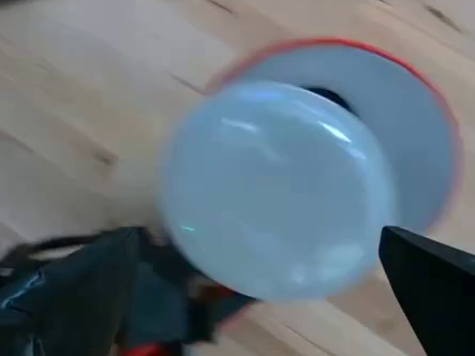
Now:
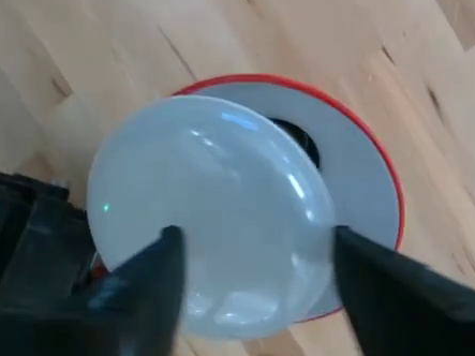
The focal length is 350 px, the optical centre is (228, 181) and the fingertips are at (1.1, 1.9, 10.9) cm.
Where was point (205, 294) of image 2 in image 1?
[297, 264]
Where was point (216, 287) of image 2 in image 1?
[303, 255]
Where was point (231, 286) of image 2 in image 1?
[316, 249]
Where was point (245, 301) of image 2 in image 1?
[333, 256]
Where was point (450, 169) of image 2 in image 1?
out of view
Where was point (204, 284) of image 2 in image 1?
[292, 257]
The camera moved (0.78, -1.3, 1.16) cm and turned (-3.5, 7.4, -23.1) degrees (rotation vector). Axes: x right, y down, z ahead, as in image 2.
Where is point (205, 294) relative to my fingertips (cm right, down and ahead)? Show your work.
In image 1: (297, 264)
Lens distortion: small
With the camera's turn undone = (297, 264) rotated by (3.5, -7.4, 23.1) degrees = (219, 252)
Disparity in y = 252 - 294 = -42 px
Pixels from centre = 252 - 181 = 71 px
Depth = (focal length * move down - pixels from centre * move ahead) / disparity = (350 * (-1.3) - 71 * 1.16) / (-42) = (-455 - 82.36) / (-42) = -537.36 / (-42) = 12.8 cm
Right of the camera = (x - centre x) * depth / focal length = (205 - 228) * 12.8 / 350 = -0.8 cm
Down from the camera = (y - centre y) * depth / focal length = (294 - 181) * 12.8 / 350 = 4.1 cm
From the fingertips = (right, down, depth) - fingertips = (-0.8, 4.1, 12.8) - (1.1, 1.9, 10.9) = (-1.9, 2.2, 1.9) cm
Is that point where the fingertips would close? no
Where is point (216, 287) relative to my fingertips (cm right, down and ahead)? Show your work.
In image 1: (303, 255)
Lens distortion: small
With the camera's turn undone = (303, 255) rotated by (3.5, -7.4, 23.1) degrees = (228, 247)
Disparity in y = 247 - 287 = -40 px
Pixels from centre = 247 - 181 = 66 px
Depth = (focal length * move down - pixels from centre * move ahead) / disparity = (350 * (-1.3) - 66 * 1.16) / (-40) = (-455 - 76.56) / (-40) = -531.56 / (-40) = 13.3 cm
Right of the camera = (x - centre x) * depth / focal length = (216 - 228) * 13.3 / 350 = -0.5 cm
Down from the camera = (y - centre y) * depth / focal length = (287 - 181) * 13.3 / 350 = 4.0 cm
From the fingertips = (right, down, depth) - fingertips = (-0.5, 4.0, 13.3) - (1.1, 1.9, 10.9) = (-1.6, 2.1, 2.4) cm
Is that point where the fingertips would close? no
